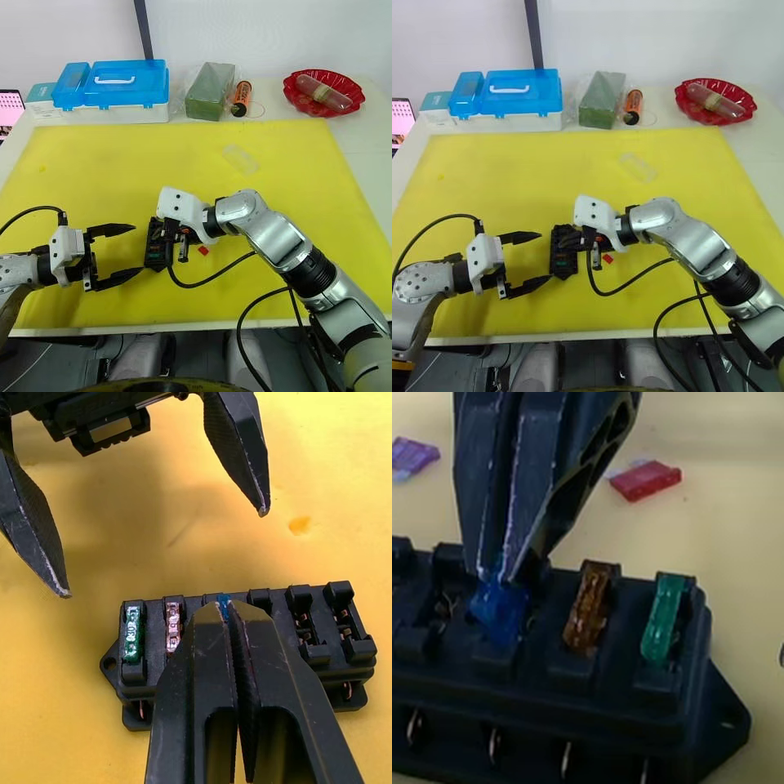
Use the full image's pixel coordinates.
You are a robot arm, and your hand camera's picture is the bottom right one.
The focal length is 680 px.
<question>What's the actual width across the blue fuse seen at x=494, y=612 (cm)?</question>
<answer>around 1.1 centimeters</answer>
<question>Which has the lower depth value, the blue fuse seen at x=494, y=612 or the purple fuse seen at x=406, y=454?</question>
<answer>the blue fuse</answer>
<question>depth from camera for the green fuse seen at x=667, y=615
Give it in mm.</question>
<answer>around 126 millimeters</answer>
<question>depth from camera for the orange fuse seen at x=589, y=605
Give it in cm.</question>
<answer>around 13.0 centimeters</answer>
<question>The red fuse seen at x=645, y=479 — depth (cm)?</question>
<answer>around 21.9 centimeters</answer>
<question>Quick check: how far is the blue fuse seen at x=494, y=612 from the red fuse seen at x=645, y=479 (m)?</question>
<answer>around 0.107 meters</answer>
